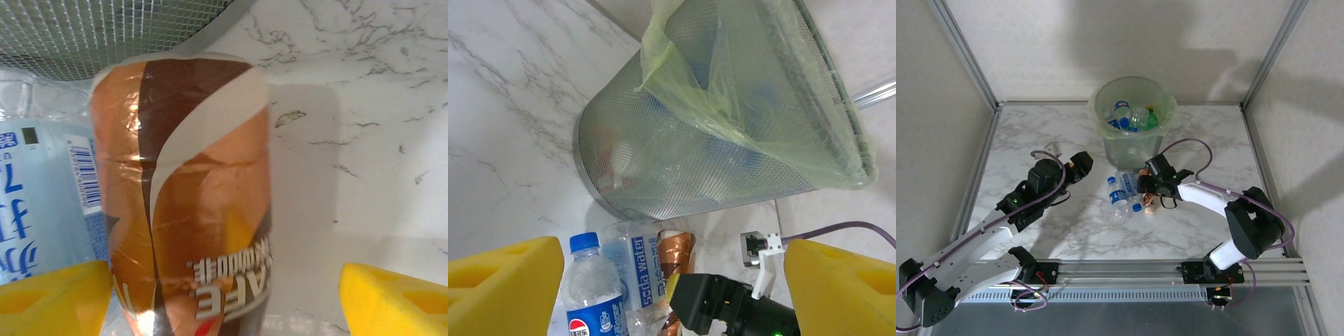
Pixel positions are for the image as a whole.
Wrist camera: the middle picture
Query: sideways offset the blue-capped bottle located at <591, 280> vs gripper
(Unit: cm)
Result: Left by 8.4 cm
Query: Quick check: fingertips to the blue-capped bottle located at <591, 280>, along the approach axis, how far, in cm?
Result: Approximately 11.5 cm
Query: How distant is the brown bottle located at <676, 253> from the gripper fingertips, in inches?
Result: Approximately 10.7 in
